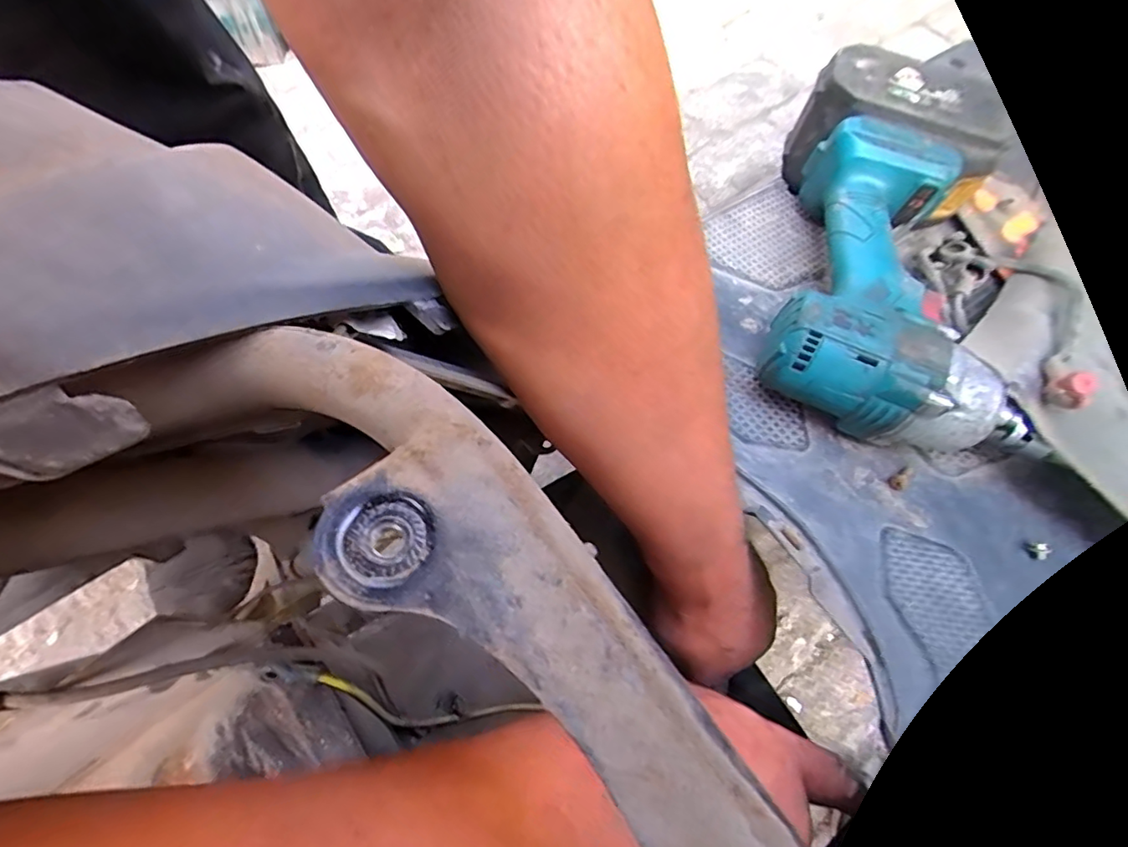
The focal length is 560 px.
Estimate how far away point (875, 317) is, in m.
0.304
